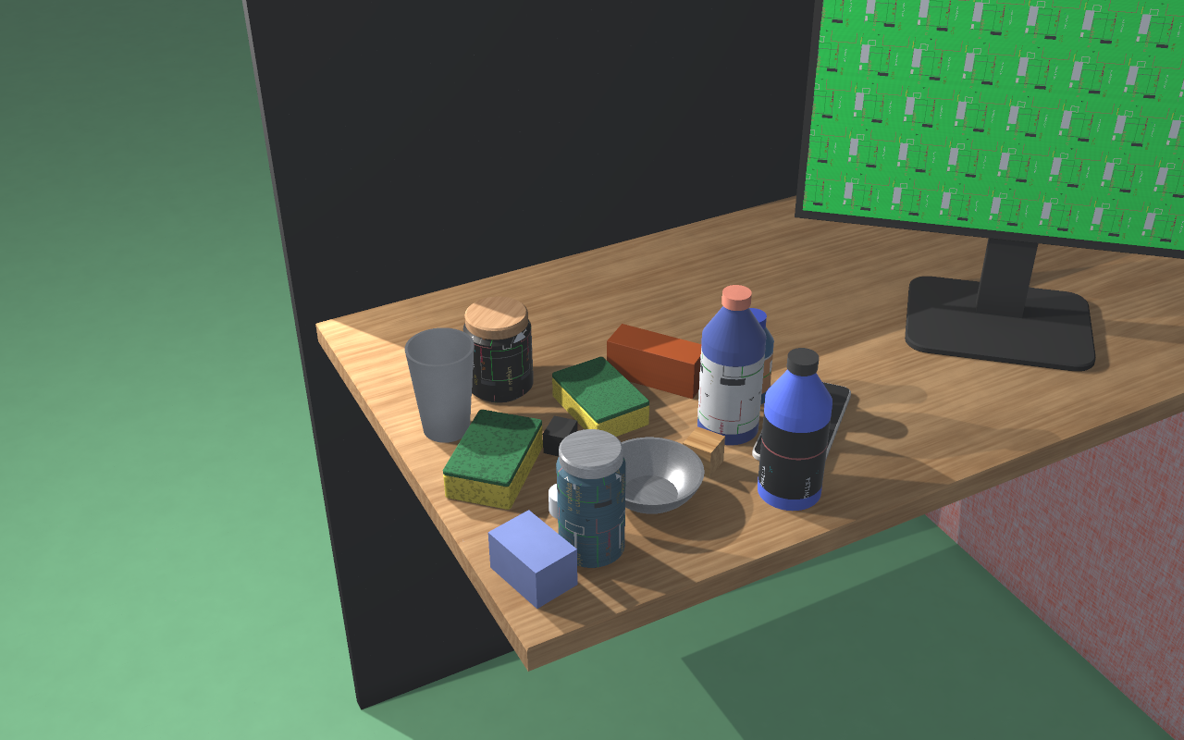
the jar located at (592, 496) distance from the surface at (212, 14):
406 cm
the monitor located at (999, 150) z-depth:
147 cm
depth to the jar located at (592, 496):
119 cm
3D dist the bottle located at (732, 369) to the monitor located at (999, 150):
42 cm
